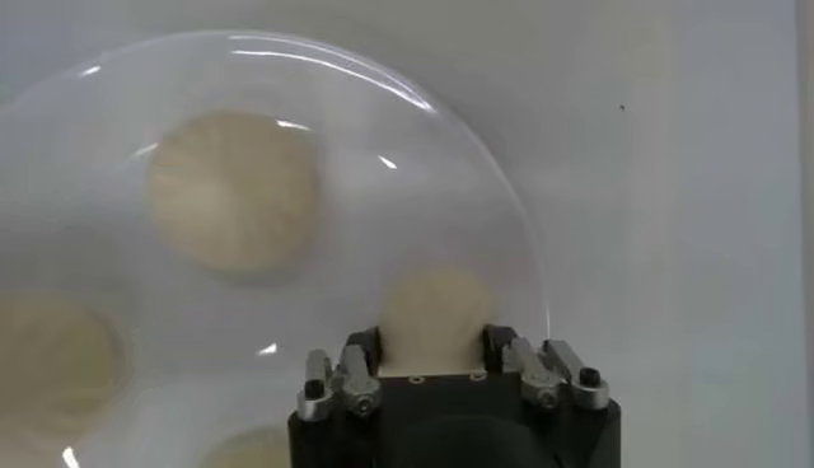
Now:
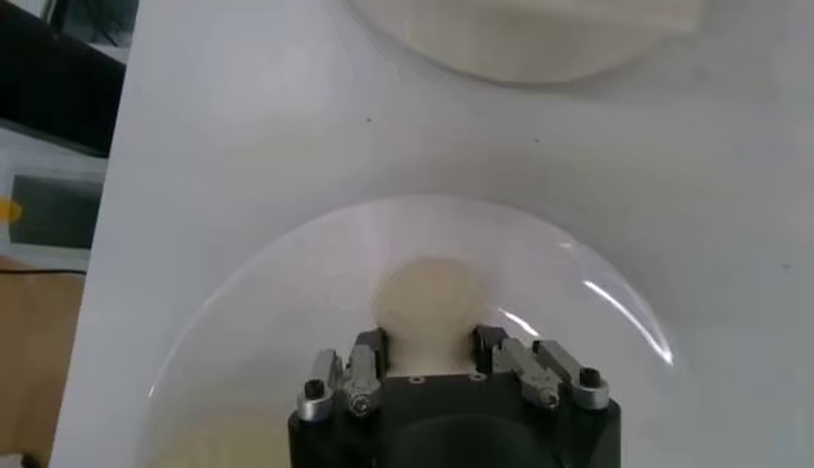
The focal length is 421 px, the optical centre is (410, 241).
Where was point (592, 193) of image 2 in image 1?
[433, 34]
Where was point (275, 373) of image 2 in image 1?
[79, 245]
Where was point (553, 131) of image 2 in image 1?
out of view
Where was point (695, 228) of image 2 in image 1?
[542, 69]
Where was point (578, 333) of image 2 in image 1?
[424, 179]
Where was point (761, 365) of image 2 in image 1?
[608, 202]
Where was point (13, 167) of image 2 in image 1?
out of view
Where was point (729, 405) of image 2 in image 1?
[580, 241]
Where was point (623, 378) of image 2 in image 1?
[474, 221]
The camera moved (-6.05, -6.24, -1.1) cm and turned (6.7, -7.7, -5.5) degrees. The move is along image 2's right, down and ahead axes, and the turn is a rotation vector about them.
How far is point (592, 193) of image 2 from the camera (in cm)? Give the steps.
Same point in image 1: (433, 34)
Lens distortion: small
Corrected for the turn = (433, 34) rotated by (-6.7, 7.7, 5.5) degrees = (505, 94)
Shift in y = 94 - 193 = -99 px
Pixels from centre = 94 - 241 = -147 px
Depth = (focal length * move down - pixels from centre * move ahead) / shift = (421 * (-6.24) - (-147) * (-1.1)) / (-99) = (-2627.04 - 161.7) / (-99) = -2788.74 / (-99) = 28.2 cm
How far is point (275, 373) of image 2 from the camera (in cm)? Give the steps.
Same point in image 1: (79, 245)
Lens distortion: small
Corrected for the turn = (79, 245) rotated by (-6.7, 7.7, 5.5) degrees = (160, 265)
Shift in x = 160 - 275 = -115 px
Pixels from centre = 160 - 410 = -250 px
Depth = (focal length * move right - pixels from centre * move ahead) / shift = (421 * (-6.05) - (-250) * (-1.1)) / (-115) = (-2547.05 - 275) / (-115) = -2822.05 / (-115) = 24.5 cm
